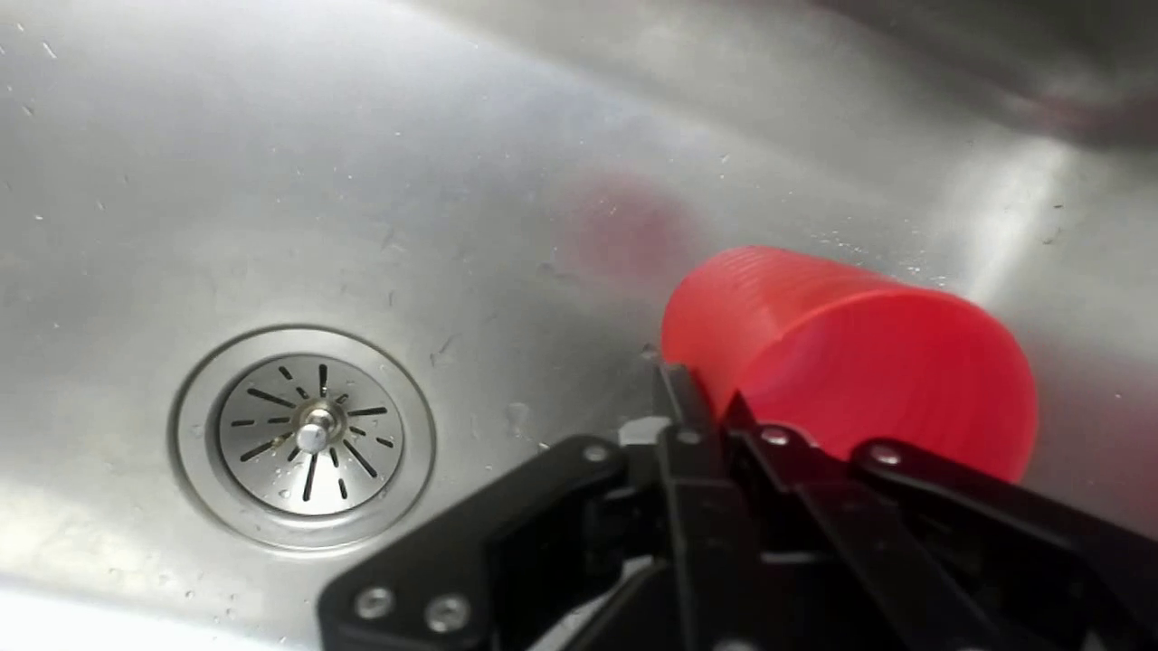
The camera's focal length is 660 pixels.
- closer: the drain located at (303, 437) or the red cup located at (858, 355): The red cup
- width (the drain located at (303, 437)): 4.6 in
